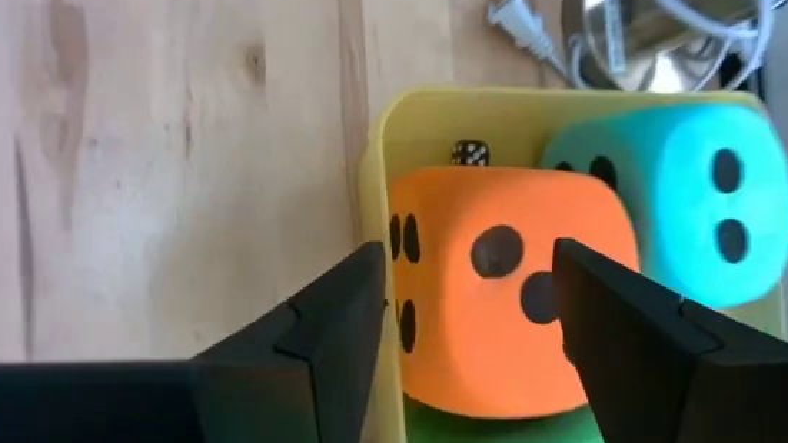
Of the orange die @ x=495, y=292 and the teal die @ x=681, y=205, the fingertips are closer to the orange die.
